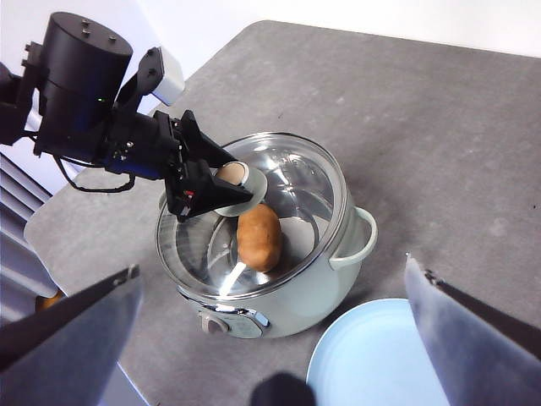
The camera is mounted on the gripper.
Which horizontal direction in the frame should the gripper slide to line up with the light-blue plate at x=368, y=361? right
As seen in the frame, should the light-blue plate at x=368, y=361 be carried up or down to reach the potato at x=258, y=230? up
To reach the potato, does the light-blue plate at x=368, y=361 need to go left or right, judging by the image? left
Is it true that advancing the gripper 70 cm would make its fingertips overshoot the potato? Write 1 for yes and 0 for no. 1
